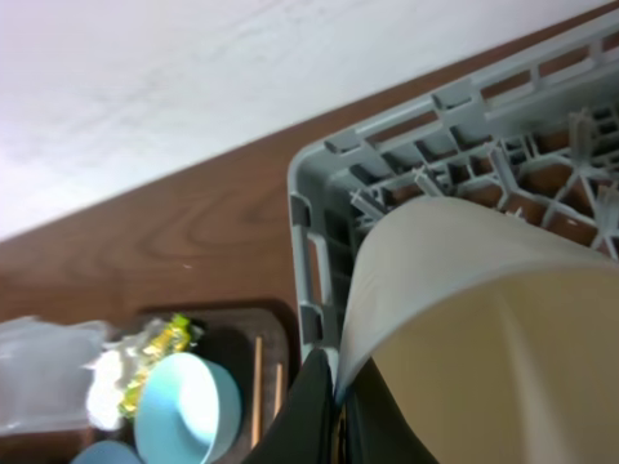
In this image, the depth of the spot at (265, 172) is roughly 0.530 metres.
In this image, the depth of the spot at (148, 356) is roughly 0.502 metres.
The distance between the lens and the spot at (580, 396) is 0.117 metres.
